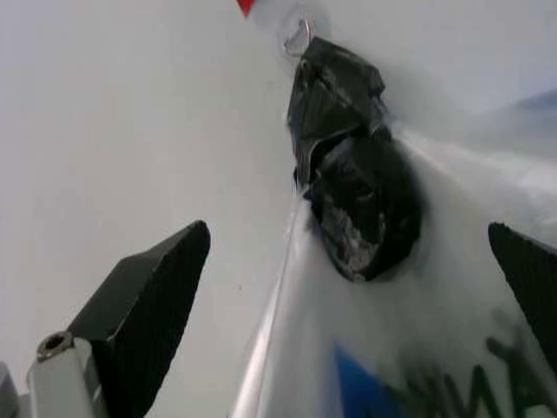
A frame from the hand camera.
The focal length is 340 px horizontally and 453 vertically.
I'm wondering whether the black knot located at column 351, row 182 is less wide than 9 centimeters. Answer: yep
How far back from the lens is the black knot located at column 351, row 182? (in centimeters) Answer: 18.9 centimeters, roughly.
